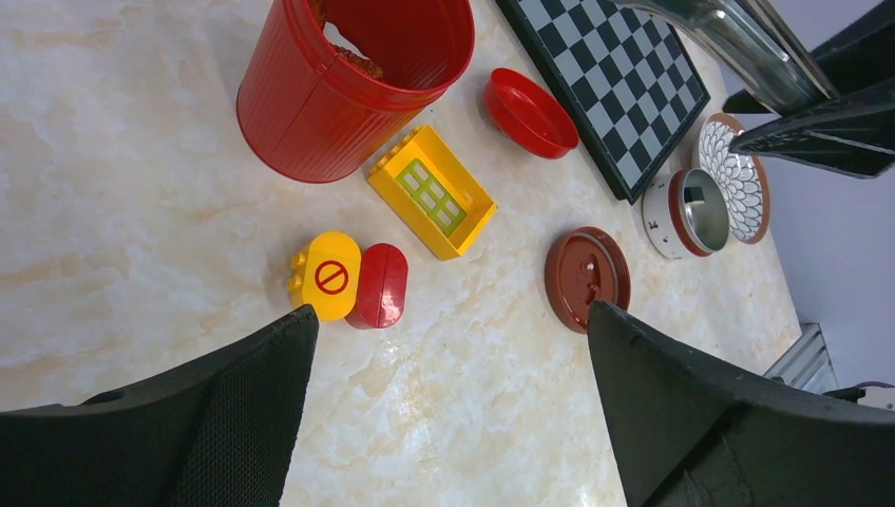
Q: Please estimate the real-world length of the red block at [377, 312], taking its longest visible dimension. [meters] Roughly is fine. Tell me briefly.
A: It's 0.06 meters long.
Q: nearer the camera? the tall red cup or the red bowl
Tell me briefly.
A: Should be the tall red cup.
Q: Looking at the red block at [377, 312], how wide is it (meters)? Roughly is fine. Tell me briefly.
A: Maybe 0.04 meters.
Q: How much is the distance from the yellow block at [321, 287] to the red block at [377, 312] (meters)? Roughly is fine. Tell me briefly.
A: I get 0.04 meters.
